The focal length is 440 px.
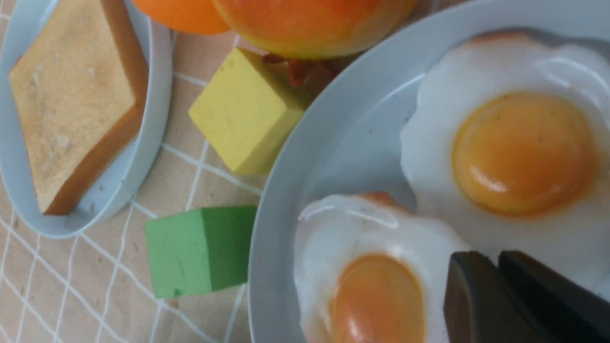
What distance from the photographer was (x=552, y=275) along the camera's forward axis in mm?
96

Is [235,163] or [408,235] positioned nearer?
[408,235]

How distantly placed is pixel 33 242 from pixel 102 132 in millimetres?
194

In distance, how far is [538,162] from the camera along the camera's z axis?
12.9 cm

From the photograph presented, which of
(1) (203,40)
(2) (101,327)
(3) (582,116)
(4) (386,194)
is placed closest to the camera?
(3) (582,116)

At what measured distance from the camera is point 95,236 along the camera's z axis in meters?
0.323

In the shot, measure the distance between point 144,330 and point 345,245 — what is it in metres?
0.182

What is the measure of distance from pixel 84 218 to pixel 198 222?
15.0 centimetres

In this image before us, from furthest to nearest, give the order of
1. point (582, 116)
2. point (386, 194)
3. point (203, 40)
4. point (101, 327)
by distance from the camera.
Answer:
point (101, 327), point (203, 40), point (386, 194), point (582, 116)

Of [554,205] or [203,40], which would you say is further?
[203,40]

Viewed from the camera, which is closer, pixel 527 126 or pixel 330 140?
pixel 527 126

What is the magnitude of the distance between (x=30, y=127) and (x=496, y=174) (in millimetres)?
305

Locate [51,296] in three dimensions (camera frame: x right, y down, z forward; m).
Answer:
(-0.206, 0.102, 0.362)

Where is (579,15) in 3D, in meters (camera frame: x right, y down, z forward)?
(0.082, -0.047, 0.131)

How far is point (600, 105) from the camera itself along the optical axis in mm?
127

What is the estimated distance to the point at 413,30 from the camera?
0.156 m

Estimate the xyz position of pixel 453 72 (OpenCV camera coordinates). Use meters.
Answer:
(0.052, -0.035, 0.153)

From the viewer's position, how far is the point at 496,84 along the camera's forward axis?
0.145 m

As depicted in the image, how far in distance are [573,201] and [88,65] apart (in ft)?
0.861

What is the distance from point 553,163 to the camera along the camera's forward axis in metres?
0.128

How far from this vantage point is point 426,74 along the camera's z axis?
0.525ft

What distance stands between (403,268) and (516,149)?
5.1 cm

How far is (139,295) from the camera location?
28.6 cm
